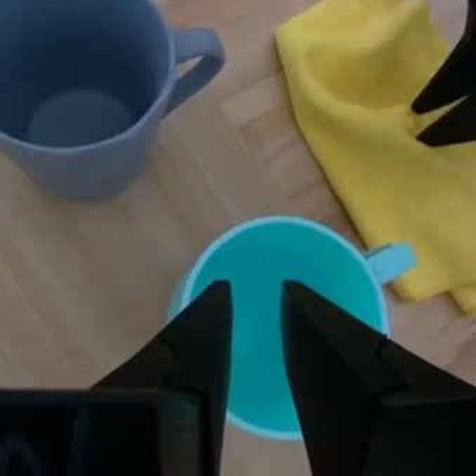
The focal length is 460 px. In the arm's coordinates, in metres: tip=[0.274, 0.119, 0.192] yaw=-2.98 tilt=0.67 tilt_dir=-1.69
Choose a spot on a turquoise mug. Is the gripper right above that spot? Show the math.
Turquoise mug: at (280, 249)
Where the gripper would land: (175, 340)
Gap right in the image ≈ 0.038 m
Gap up in the image ≈ 0.037 m
Image right, in the arm's axes = (cos(yaw), sin(yaw)) = (cos(-2.98), sin(-2.98)) = (-0.987, -0.161)
Image up, in the arm's axes = (-sin(yaw), cos(yaw)) = (0.161, -0.987)
Move = gap right * image right + gap up * image up = 0.038 * (-0.987, -0.161) + 0.037 * (0.161, -0.987) = (-0.032, -0.043) m
New position = tip + move = (0.274, 0.119) + (-0.032, -0.043) = (0.242, 0.076) m
Distance to move = sqrt((-0.032)^2 + (-0.043)^2) = 0.054 m
Lined up (within 0.02 m)? 0.054 >= 0.02, so no
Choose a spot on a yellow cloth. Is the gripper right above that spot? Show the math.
Yellow cloth: at (424, 194)
Where the gripper would land: (175, 340)
Gap right in the image ≈ 0.180 m
Gap up in the image ≈ 0.105 m
Image right, in the arm's axes = (cos(yaw), sin(yaw)) = (cos(-2.98), sin(-2.98)) = (-0.987, -0.161)
Image up, in the arm's axes = (-sin(yaw), cos(yaw)) = (0.161, -0.987)
Move = gap right * image right + gap up * image up = 0.180 * (-0.987, -0.161) + 0.105 * (0.161, -0.987) = (-0.161, -0.133) m
New position = tip + move = (0.274, 0.119) + (-0.161, -0.133) = (0.113, -0.014) m
Distance to move = sqrt((-0.161)^2 + (-0.133)^2) = 0.209 m
Lined up (within 0.02 m)? 0.209 >= 0.02, so no
